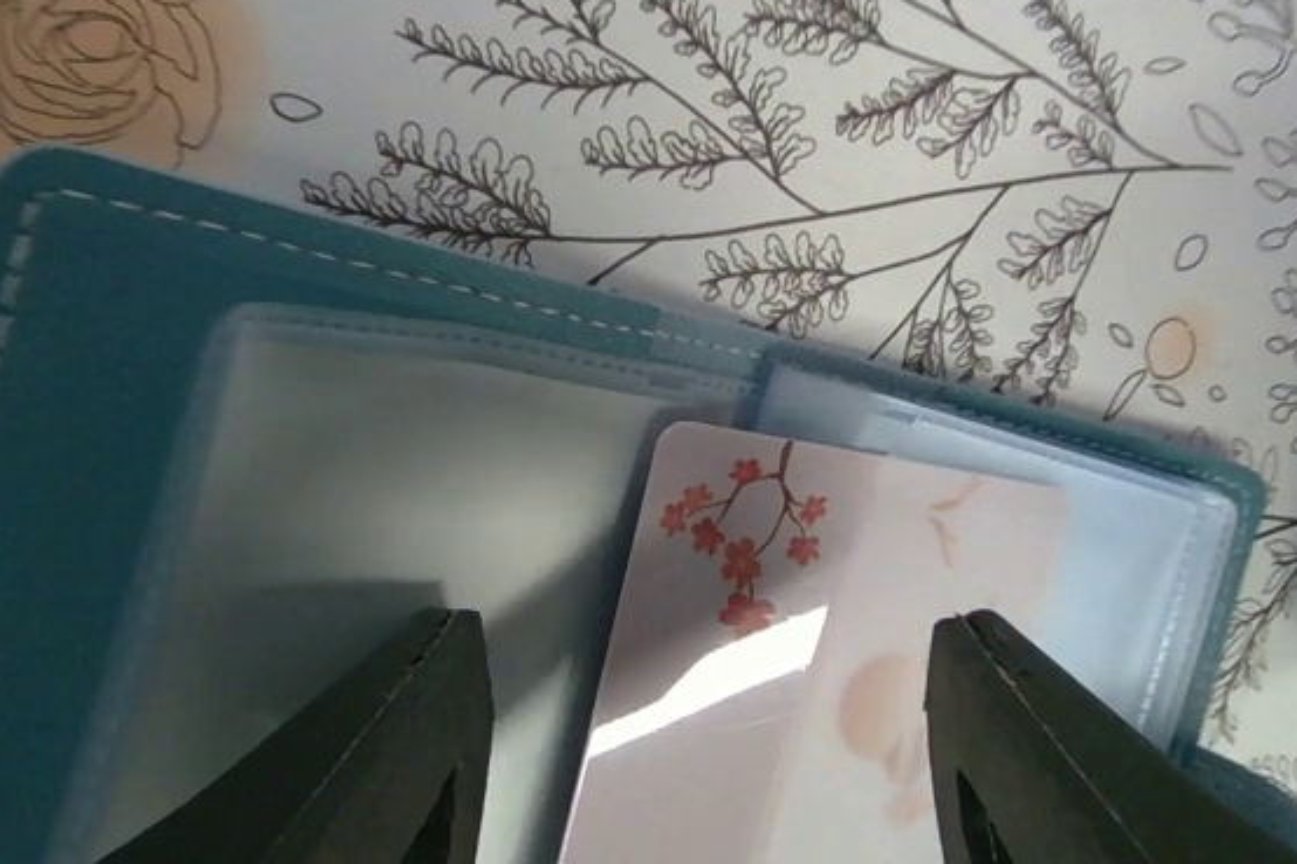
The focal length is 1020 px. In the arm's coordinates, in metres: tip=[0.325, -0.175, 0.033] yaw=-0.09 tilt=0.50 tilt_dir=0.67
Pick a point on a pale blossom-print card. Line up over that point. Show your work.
Pale blossom-print card: pixel (790, 584)
Where the gripper would land: (655, 596)
Offset right in the image ≈ 0.016 m
Offset up in the image ≈ -0.001 m
Image right, in the arm's axes = (cos(yaw), sin(yaw)) = (cos(-0.09), sin(-0.09)) = (0.996, -0.090)
Image up, in the arm's axes = (-sin(yaw), cos(yaw)) = (0.090, 0.996)
Move = offset right × image right + offset up × image up = 0.016 × (0.996, -0.090) + (-0.001) × (0.090, 0.996) = (0.016, -0.002) m
Target = tip + move = (0.325, -0.175) + (0.016, -0.002) = (0.341, -0.177) m
Length of the move = √(0.016² + (-0.002)²) = 0.016 m
Lined up already (within 0.02 m)? 0.016 < 0.02, so yes
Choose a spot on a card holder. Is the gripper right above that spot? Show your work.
Card holder: pixel (148, 284)
Where the gripper would land: (655, 596)
Offset right in the image ≈ -0.049 m
Offset up in the image ≈ 0.037 m
Image right, in the arm's axes = (cos(yaw), sin(yaw)) = (cos(-0.09), sin(-0.09)) = (0.996, -0.090)
Image up, in the arm's axes = (-sin(yaw), cos(yaw)) = (0.090, 0.996)
Move = offset right × image right + offset up × image up = -0.049 × (0.996, -0.090) + 0.037 × (0.090, 0.996) = (-0.045, 0.041) m
Target = tip + move = (0.325, -0.175) + (-0.045, 0.041) = (0.280, -0.134) m
Length of the move = √((-0.045)² + 0.041²) = 0.061 m
Lined up (within 0.02 m)? 0.061 ≥ 0.02, so no
